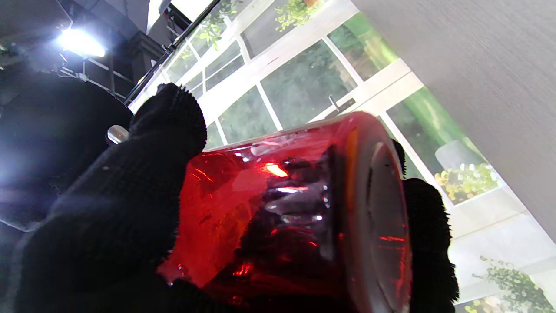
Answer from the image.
What is the depth value of point [455, 126], in m?
0.412m
What is the depth value of point [476, 257], in m?
0.363m
What is the depth value of point [451, 173], in m?
0.404m
What is the depth value of point [528, 141], in m?
0.253m
What is the depth value of point [101, 58], in m?
2.929m
What is the depth value of point [140, 31], in m?
3.389m
Point [411, 89]: less than 0.3m from camera? Answer yes or no.
No
